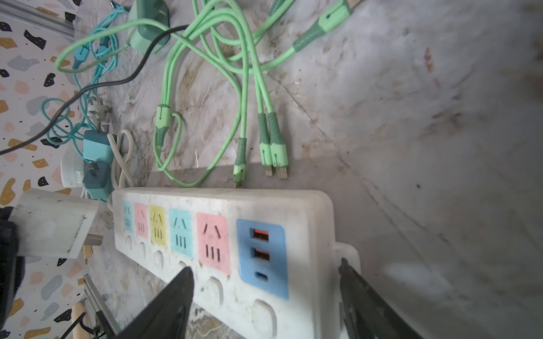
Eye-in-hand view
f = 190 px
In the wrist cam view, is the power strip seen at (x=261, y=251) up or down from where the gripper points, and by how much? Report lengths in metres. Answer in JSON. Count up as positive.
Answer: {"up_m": 0.010}
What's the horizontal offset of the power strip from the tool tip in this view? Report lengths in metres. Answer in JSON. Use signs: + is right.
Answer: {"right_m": -0.004}
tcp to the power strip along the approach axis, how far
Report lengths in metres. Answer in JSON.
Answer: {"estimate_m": 0.006}
